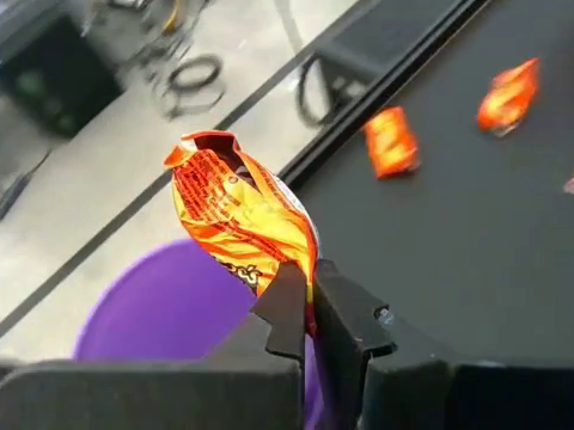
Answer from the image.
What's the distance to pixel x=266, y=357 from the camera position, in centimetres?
5.8 cm.
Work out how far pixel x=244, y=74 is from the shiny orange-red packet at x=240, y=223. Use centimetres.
206.3 cm.
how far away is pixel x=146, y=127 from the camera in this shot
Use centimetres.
201.4 cm.
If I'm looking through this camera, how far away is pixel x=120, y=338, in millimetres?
245 mm.
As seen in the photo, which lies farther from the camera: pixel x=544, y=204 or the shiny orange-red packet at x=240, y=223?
Pixel x=544, y=204.
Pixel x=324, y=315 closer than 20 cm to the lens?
Yes.
